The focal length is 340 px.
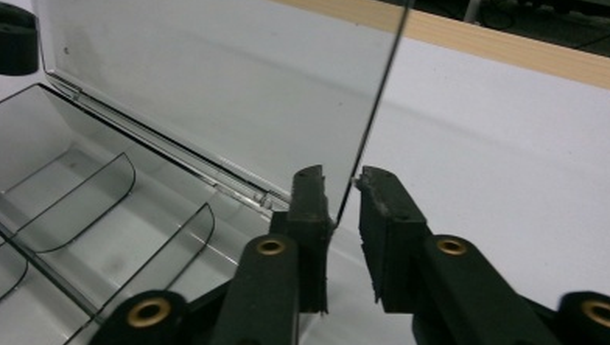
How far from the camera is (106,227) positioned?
17.4cm

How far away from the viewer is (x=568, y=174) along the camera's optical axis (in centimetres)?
18.8

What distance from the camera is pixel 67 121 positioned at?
200 mm

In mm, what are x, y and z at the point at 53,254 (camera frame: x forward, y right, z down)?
(166, -122, 40)

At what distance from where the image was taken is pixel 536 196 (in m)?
0.180

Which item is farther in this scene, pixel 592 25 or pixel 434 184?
pixel 592 25

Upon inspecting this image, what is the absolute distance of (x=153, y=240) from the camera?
169 millimetres

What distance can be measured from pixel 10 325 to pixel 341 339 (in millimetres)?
140

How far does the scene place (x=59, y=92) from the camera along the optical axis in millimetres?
183

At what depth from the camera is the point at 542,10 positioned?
156.9cm

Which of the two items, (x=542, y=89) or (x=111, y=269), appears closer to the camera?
(x=111, y=269)

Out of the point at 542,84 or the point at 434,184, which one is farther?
the point at 542,84

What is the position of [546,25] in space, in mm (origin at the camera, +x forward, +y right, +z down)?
(1483, 1086, -660)

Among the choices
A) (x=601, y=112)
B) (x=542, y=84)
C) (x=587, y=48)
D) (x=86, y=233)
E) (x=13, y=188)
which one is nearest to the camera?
(x=86, y=233)

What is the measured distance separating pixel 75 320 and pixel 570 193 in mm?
252

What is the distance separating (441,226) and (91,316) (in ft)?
0.548

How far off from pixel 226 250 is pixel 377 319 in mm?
76

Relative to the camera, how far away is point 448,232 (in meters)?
0.168

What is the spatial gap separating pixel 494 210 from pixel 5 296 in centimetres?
23.8

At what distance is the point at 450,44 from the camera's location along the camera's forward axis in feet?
1.047

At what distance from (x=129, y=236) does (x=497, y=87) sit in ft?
0.836

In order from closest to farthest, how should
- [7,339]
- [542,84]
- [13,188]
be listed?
[7,339] < [13,188] < [542,84]

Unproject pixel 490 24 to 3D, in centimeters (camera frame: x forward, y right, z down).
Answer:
(150.3, 84.2, -67.2)
